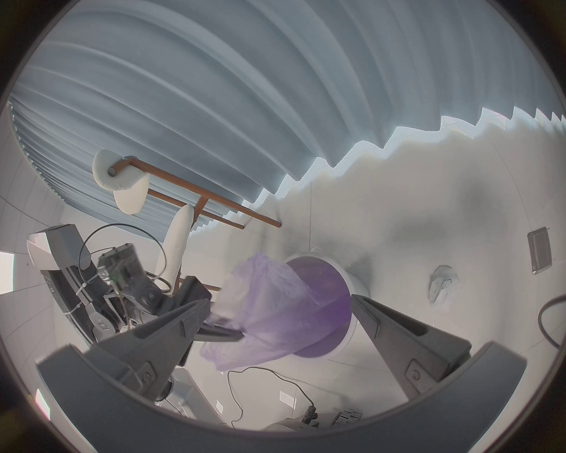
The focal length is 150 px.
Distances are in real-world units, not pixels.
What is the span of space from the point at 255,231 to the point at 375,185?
0.67m

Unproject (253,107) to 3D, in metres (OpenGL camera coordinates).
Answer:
(-0.098, 0.414, -0.444)

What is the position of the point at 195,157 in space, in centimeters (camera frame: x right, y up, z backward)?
(-43.6, 34.9, -66.2)

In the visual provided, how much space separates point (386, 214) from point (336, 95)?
423mm

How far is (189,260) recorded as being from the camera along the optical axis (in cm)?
160.8

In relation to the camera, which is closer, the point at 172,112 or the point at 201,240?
the point at 172,112

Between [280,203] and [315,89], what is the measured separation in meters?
0.56

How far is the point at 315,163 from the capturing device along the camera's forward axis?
0.74 metres

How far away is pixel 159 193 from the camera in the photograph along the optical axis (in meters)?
0.61

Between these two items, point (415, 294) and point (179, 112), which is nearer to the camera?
point (415, 294)

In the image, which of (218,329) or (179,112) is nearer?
(218,329)

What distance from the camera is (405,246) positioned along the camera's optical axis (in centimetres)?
37.1

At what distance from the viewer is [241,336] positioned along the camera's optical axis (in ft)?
0.41

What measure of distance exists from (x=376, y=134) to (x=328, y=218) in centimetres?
36.6

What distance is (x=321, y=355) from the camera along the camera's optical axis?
0.22m

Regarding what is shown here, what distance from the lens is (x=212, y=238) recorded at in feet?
4.28

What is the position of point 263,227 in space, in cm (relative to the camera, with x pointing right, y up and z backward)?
(-10.9, -0.6, -86.7)

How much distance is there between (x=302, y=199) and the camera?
2.404 ft

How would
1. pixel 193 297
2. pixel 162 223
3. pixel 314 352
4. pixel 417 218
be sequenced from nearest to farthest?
1. pixel 193 297
2. pixel 314 352
3. pixel 417 218
4. pixel 162 223

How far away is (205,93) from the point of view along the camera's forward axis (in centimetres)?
35.2

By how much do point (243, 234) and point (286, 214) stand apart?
35.6 centimetres

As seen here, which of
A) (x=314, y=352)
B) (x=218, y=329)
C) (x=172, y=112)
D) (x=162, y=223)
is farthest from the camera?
(x=162, y=223)

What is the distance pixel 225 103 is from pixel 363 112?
0.45 m
